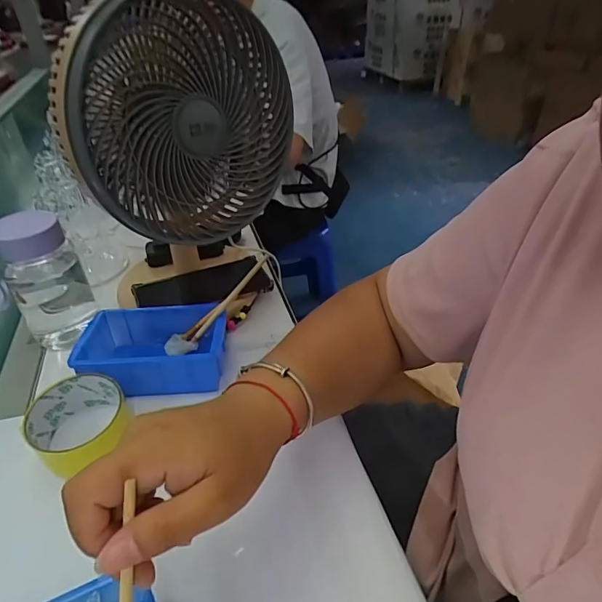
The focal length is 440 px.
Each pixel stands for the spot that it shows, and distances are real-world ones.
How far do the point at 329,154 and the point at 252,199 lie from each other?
0.753 meters

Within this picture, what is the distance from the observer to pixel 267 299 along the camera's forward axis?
0.558 meters

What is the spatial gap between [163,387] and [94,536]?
9.94 inches

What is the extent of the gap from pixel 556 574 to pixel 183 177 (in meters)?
0.419

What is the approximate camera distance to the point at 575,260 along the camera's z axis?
236mm

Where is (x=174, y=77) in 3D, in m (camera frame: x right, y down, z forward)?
(-0.109, -0.193, 0.376)

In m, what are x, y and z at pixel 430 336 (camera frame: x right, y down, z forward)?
(0.101, 0.028, 0.341)

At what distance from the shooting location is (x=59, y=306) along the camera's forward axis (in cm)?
52.7

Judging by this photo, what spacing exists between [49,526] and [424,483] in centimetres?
35.8

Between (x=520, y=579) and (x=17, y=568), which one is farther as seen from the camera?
(x=17, y=568)

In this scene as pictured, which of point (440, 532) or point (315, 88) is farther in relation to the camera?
point (315, 88)

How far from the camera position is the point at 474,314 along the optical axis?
0.319m

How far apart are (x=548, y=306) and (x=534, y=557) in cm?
13.7

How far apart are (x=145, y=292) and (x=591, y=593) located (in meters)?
0.524

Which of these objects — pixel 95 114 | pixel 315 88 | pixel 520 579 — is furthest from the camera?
pixel 315 88

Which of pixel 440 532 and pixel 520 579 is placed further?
pixel 440 532

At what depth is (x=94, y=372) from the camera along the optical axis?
16.30 inches

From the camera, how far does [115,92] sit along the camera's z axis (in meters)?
0.355

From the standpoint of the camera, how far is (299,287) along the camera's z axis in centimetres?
189.7

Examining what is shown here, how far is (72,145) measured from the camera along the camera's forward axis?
1.127 ft

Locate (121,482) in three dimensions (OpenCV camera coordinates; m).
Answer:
(-0.081, 0.082, 0.197)

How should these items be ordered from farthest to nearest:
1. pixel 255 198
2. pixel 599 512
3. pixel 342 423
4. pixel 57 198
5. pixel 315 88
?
pixel 315 88 → pixel 57 198 → pixel 255 198 → pixel 342 423 → pixel 599 512

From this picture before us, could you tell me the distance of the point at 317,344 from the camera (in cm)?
33.8
